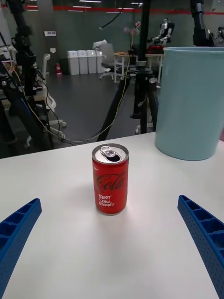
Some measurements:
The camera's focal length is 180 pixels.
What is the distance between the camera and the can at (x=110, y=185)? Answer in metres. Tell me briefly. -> The can at (x=110, y=185) is at a depth of 0.253 m.
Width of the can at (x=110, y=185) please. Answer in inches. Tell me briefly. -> The estimated width of the can at (x=110, y=185) is 1.9 in.
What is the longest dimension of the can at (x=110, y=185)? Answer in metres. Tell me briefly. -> The true length of the can at (x=110, y=185), not its pixel size, is 0.110 m.
